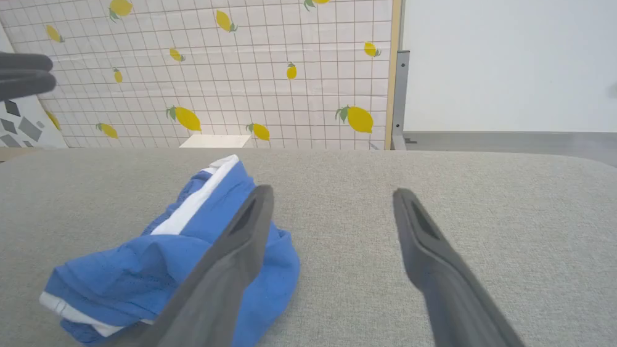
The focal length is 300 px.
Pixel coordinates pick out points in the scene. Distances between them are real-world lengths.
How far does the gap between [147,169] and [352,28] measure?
2.055 ft

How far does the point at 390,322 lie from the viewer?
0.23 meters

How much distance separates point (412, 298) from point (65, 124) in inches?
55.09

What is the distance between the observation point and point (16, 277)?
306 millimetres

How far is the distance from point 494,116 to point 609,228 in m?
0.87

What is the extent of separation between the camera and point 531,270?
0.849 feet

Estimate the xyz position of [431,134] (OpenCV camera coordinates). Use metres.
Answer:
(0.475, -0.150, 1.142)

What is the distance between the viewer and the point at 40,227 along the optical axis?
14.44 inches

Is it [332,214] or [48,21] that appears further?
[48,21]

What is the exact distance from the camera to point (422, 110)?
1085 mm

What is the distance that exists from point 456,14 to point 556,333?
95.6 centimetres

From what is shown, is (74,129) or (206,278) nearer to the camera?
(206,278)

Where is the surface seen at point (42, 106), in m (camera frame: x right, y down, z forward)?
(-0.985, -0.250, 1.143)

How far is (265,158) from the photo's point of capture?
466mm

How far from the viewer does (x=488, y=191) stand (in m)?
0.36

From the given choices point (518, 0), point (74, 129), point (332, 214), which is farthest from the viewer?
point (74, 129)

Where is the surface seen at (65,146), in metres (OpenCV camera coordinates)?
(-0.971, -0.107, 1.243)

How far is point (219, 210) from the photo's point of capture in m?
0.24

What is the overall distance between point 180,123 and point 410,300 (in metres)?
1.02

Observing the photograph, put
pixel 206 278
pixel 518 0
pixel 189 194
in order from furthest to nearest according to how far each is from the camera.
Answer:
pixel 518 0 > pixel 189 194 > pixel 206 278

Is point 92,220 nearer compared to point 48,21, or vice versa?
point 92,220

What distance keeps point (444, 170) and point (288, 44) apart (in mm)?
631

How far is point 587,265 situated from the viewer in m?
0.26
